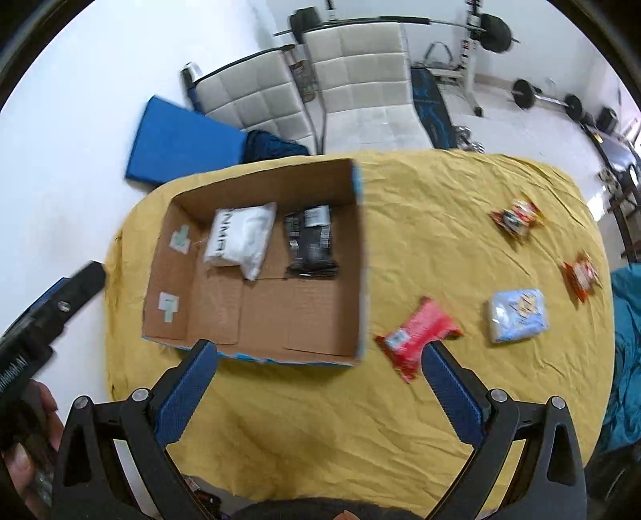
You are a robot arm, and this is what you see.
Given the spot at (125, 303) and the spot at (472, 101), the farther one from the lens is the spot at (472, 101).
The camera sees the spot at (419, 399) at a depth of 0.254 m.
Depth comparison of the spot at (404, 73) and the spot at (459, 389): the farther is the spot at (404, 73).
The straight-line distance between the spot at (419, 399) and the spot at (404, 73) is 1.077 m.
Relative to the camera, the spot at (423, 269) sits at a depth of 0.309 m.
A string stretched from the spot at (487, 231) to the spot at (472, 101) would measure 1.783 m.
